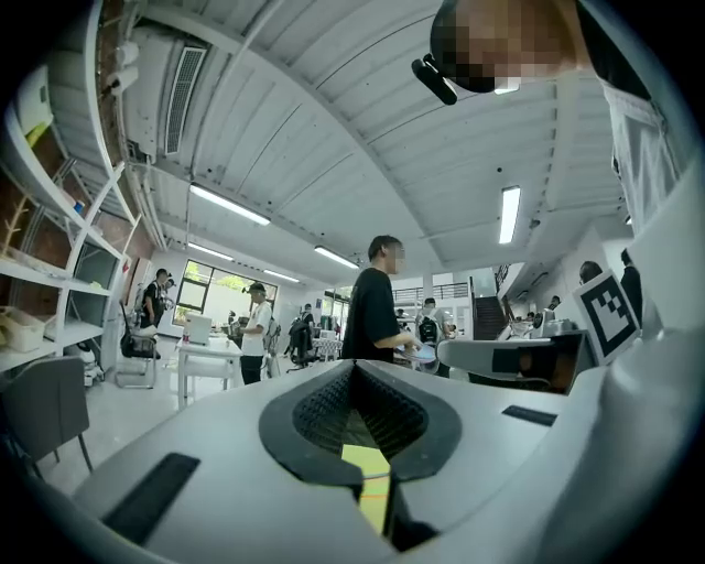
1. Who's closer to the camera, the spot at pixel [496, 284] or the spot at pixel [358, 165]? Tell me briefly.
It looks like the spot at pixel [358, 165] is nearer.
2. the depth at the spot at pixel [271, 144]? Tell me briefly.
149 centimetres or so.
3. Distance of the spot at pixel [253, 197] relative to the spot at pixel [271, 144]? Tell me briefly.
My estimate is 113 centimetres.
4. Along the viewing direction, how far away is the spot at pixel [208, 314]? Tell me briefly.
Roughly 466 centimetres from the viewpoint.
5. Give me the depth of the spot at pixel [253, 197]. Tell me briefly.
The spot at pixel [253, 197] sits about 235 centimetres away.
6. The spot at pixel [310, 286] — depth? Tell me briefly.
Its depth is about 613 centimetres.
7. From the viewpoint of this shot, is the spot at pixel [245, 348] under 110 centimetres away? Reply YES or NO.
NO
